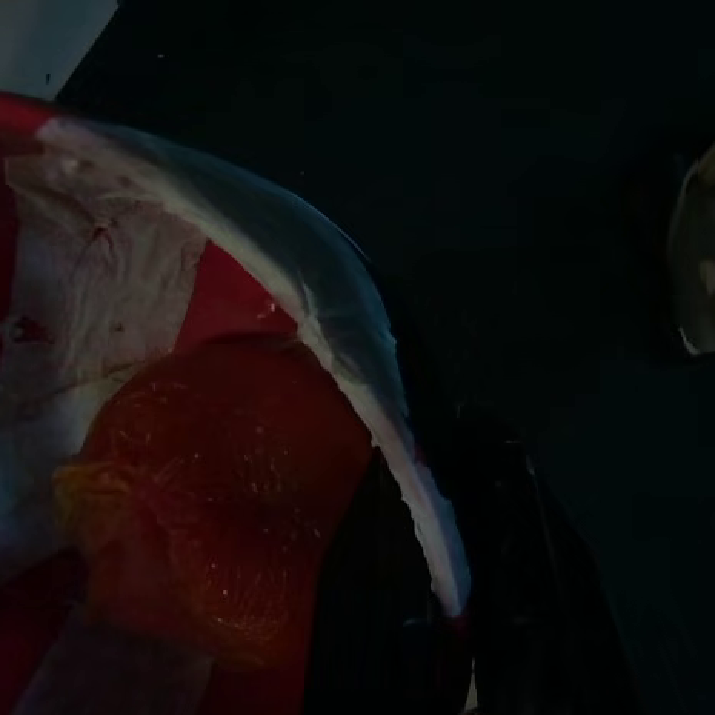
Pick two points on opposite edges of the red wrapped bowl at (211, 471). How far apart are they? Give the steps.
True span ≈ 5.7 cm
Opposite edges: (158, 635), (256, 337)
Span in the image = √((256 − 158)² + (635 − 337)²) = 314 px
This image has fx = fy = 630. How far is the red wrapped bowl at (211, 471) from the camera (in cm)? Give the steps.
Depth = focal length × true span / span in the image = 630 × 5.7 / 314 = 11.4 cm
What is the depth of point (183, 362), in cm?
11.2
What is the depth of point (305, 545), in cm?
10.1
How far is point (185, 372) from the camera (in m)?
0.110
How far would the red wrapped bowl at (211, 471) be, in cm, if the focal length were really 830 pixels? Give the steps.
Depth = focal length × true span / span in the image = 830 × 5.7 / 314 = 15.1 cm
